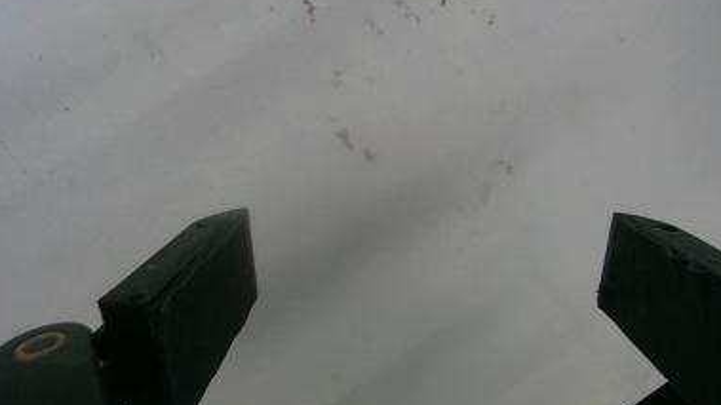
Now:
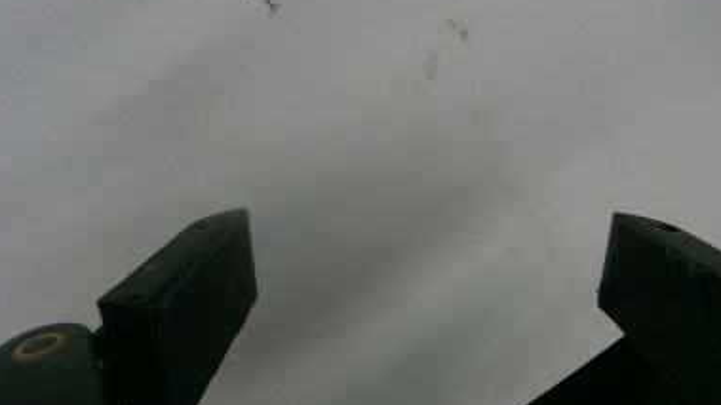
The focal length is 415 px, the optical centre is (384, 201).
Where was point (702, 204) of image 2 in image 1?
hidden
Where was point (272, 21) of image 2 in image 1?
[368, 167]
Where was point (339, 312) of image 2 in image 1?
[410, 378]
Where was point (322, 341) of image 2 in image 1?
[397, 400]
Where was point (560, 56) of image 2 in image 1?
[584, 179]
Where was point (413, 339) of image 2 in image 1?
[468, 400]
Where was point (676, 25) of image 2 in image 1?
[678, 151]
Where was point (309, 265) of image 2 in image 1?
[388, 342]
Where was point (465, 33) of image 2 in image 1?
[509, 167]
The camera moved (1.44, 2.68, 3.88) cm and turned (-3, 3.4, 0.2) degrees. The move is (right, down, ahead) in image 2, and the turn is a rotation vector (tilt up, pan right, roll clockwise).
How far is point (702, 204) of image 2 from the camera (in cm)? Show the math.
Same point in image 1: hidden, so can't triangulate
Depth by eye ≈ 14.6 cm
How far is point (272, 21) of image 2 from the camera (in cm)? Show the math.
Same point in image 1: (368, 167)
Lens distortion: small
With the camera's turn undone = (368, 167) rotated by (3, -3.4, -0.2) degrees = (343, 145)
Shift in y = 145 − 21 = 124 px
Pixels from centre = 145 − 201 = -56 px
Depth = (focal length × move down − pixels from centre × move ahead) / shift = (415 × 2.68 − (-56) × 3.88) / 124 = (1112.2 − (-217.28)) / 124 = 1329.48 / 124 = 10.7 cm
